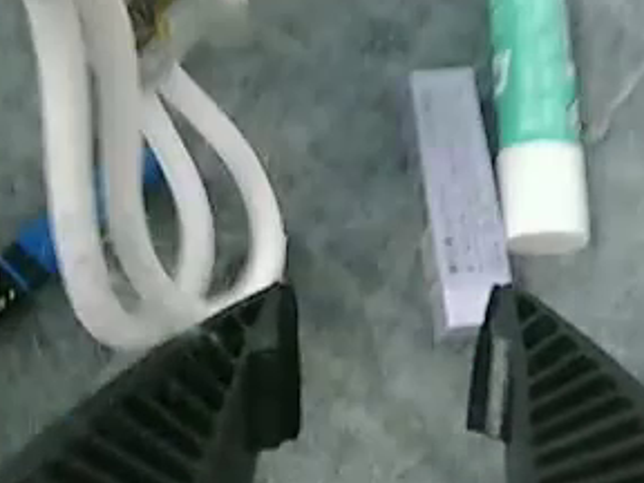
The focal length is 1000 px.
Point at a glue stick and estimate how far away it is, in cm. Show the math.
Location: (537, 79)
Edges: (490, 92), (577, 83)
Size in pixels = √((577 - 490)² + (92 - 83)²) = 87 px
Physical size ≈ 2.0 cm
Distance = focal length · physical size / size in pixels = 1000 · 2.0 / 87 = 23.0 cm
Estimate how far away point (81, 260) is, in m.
0.156
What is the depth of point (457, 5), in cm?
24.9
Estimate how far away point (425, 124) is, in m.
0.229
